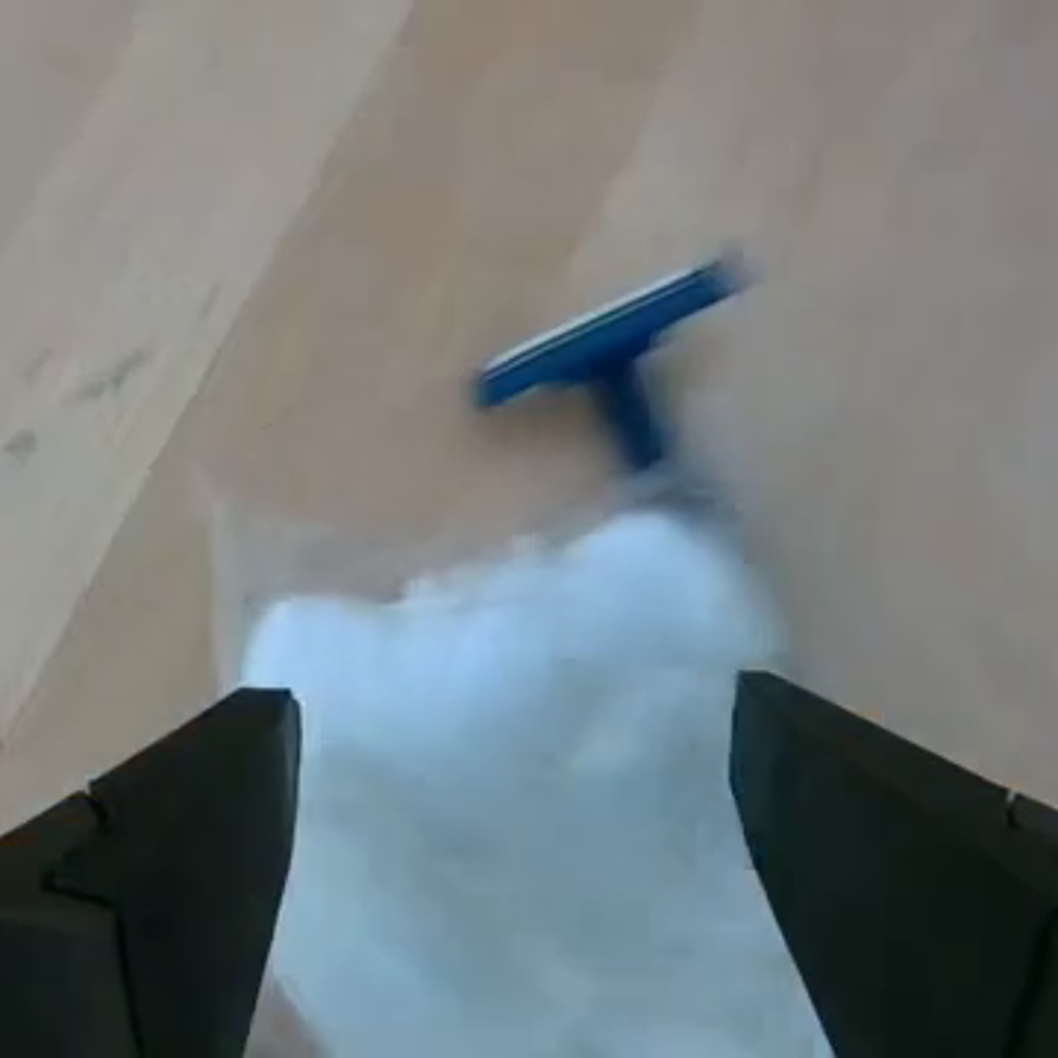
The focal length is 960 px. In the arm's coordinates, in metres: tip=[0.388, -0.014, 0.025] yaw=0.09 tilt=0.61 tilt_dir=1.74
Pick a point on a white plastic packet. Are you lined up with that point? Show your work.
White plastic packet: at (536, 733)
Where the gripper would land if lowered straight down: (507, 714)
Gap right in the image ≈ 0.004 m
Gap up in the image ≈ -0.002 m
Image right, in the arm's axes = (cos(yaw), sin(yaw)) = (cos(0.09), sin(0.09)) = (0.996, 0.090)
Image up, in the arm's axes = (-sin(yaw), cos(yaw)) = (-0.090, 0.996)
Move = gap right · image right + gap up · image up = 0.004 · (0.996, 0.090) + (-0.002) · (-0.090, 0.996) = (0.004, -0.002) m
New position = tip + move = (0.388, -0.014) + (0.004, -0.002) = (0.392, -0.016) m
Distance to move = √(0.004² + (-0.002)²) = 0.004 m
Lined up (within 0.02 m)? 0.004 < 0.02, so yes
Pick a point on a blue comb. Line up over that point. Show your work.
Blue comb: at (606, 336)
Where the gripper would land if lowered straight down: (507, 714)
Gap right in the image ≈ 0.016 m
Gap up in the image ≈ 0.055 m
Image right, in the arm's axes = (cos(yaw), sin(yaw)) = (cos(0.09), sin(0.09)) = (0.996, 0.090)
Image up, in the arm's axes = (-sin(yaw), cos(yaw)) = (-0.090, 0.996)
Move = gap right · image right + gap up · image up = 0.016 · (0.996, 0.090) + 0.055 · (-0.090, 0.996) = (0.011, 0.056) m
New position = tip + move = (0.388, -0.014) + (0.011, 0.056) = (0.399, 0.042) m
Distance to move = √(0.011² + 0.056²) = 0.057 m
Lined up already (within 0.02 m)? 0.057 ≥ 0.02, so no
